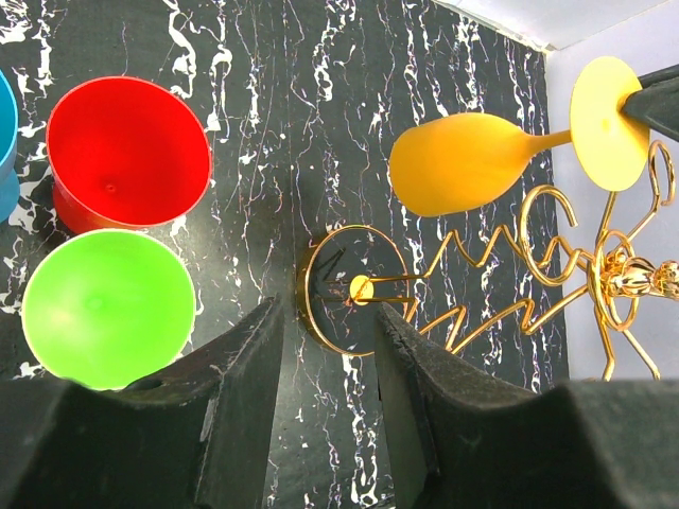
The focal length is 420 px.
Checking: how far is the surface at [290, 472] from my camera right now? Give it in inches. 17.6
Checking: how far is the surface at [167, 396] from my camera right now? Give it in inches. 2.6
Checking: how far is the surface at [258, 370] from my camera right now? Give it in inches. 4.1
